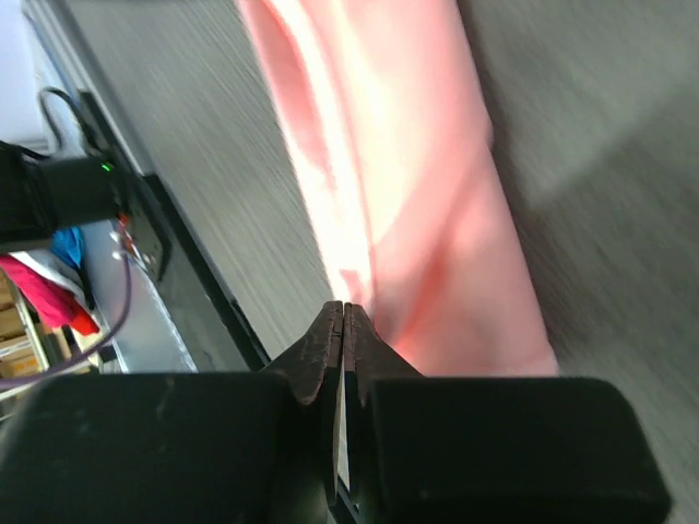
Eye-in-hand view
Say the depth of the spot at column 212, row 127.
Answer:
About 0.253 metres
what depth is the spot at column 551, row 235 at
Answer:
About 0.121 metres
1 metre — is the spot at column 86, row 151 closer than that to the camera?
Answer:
Yes
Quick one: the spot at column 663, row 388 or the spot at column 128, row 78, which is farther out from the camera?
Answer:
The spot at column 128, row 78
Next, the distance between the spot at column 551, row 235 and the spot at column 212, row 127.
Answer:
About 0.205 metres
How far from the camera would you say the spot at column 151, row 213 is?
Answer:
About 0.368 metres
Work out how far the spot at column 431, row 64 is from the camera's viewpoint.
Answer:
About 0.123 metres
